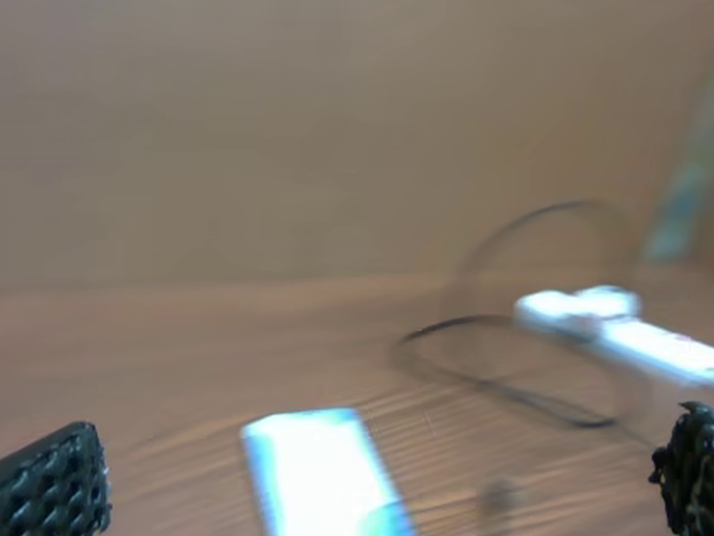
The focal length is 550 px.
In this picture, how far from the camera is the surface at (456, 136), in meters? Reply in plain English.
From the viewpoint of this photo, the surface at (456, 136) is 0.730 m away.
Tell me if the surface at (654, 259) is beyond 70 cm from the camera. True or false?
True
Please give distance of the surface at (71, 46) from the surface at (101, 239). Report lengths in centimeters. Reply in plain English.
The vector from the surface at (71, 46) to the surface at (101, 239) has a length of 19.0 cm.
